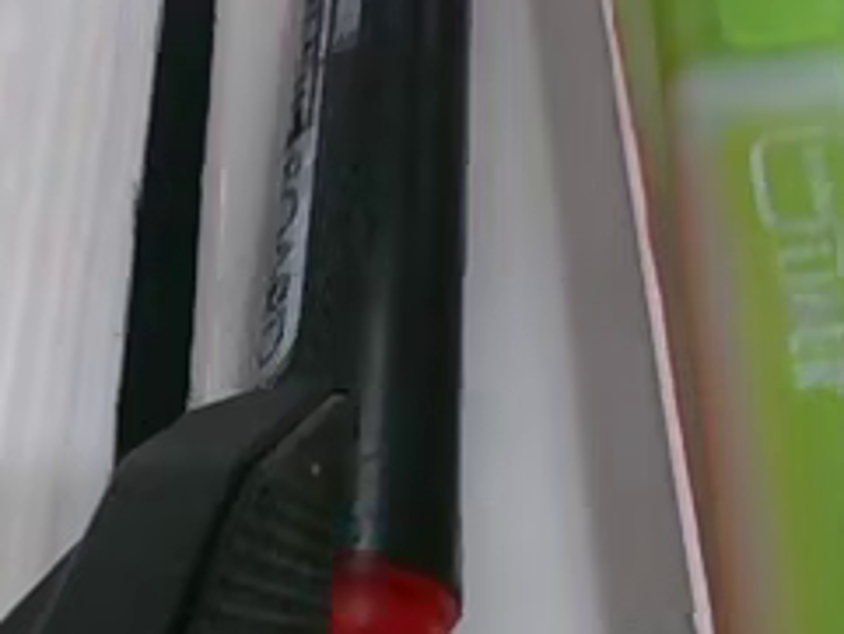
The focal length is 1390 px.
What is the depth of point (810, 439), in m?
0.113
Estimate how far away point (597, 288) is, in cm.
13.8
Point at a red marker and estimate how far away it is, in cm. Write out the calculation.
Location: (369, 271)
Opposite edges: (281, 199), (463, 203)
Span in the image = √((463 - 281)² + (203 - 199)²) = 182 px
Actual span ≈ 1.7 cm
Depth = focal length · actual span / span in the image = 1390 · 1.7 / 182 = 13.0 cm
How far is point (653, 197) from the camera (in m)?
0.136
